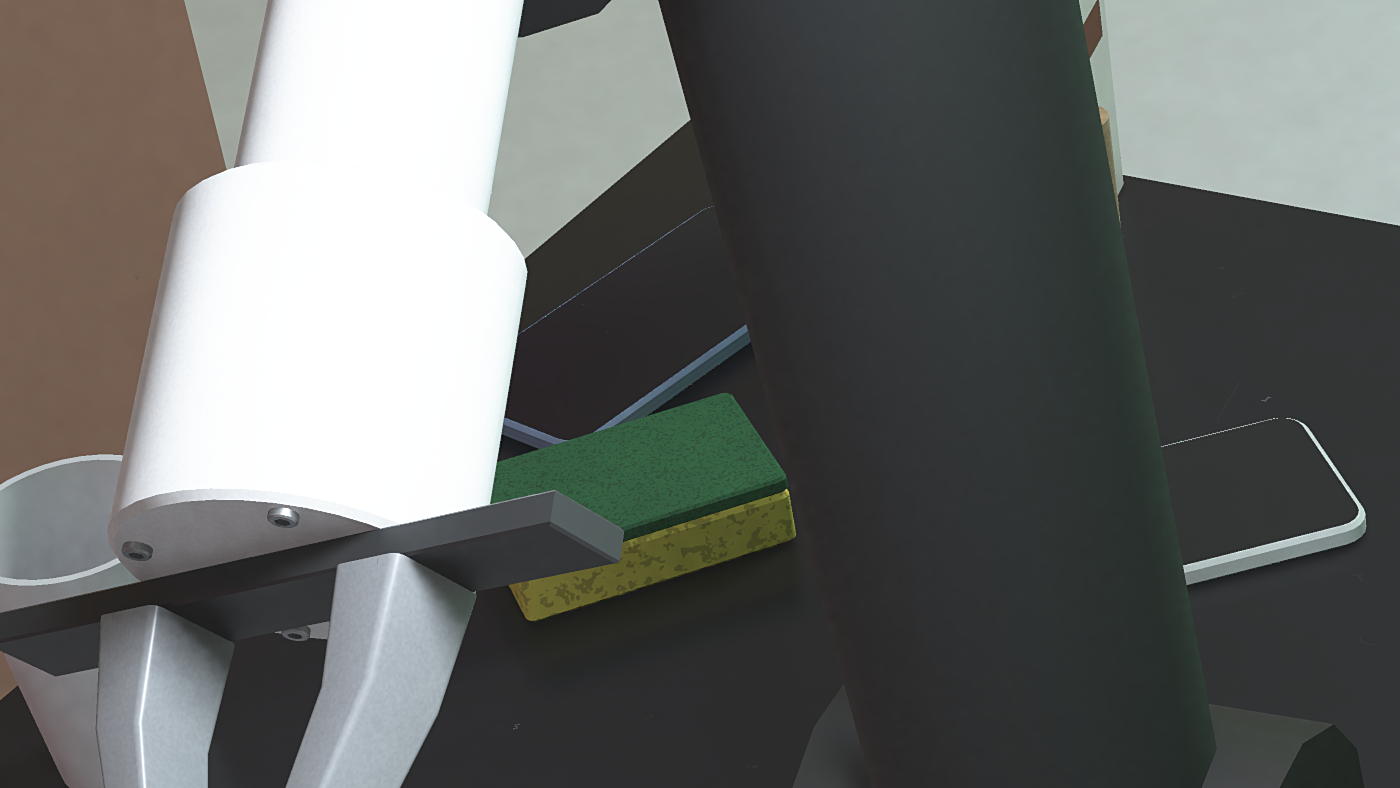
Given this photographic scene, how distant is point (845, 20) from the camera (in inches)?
27.93

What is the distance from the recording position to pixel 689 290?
56.13 inches

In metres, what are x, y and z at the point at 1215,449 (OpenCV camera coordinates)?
(0.176, 0.019, 1.282)

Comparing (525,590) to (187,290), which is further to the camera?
(525,590)

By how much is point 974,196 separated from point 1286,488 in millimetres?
540

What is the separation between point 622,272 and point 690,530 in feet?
0.653

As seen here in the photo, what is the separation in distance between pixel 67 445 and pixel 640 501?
1.785 ft

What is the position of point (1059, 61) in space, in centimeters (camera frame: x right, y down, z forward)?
(7.1, -6.6, 74.0)

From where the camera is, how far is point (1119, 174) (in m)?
1.452

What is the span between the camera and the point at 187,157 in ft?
5.820

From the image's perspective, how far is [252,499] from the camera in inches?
23.02

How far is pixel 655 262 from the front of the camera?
1448 millimetres

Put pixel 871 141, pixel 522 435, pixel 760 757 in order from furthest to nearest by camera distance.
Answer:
pixel 522 435 > pixel 760 757 > pixel 871 141

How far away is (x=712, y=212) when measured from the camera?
1.474 meters

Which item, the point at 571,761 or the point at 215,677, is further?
the point at 571,761

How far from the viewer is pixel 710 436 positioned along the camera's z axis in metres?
1.302
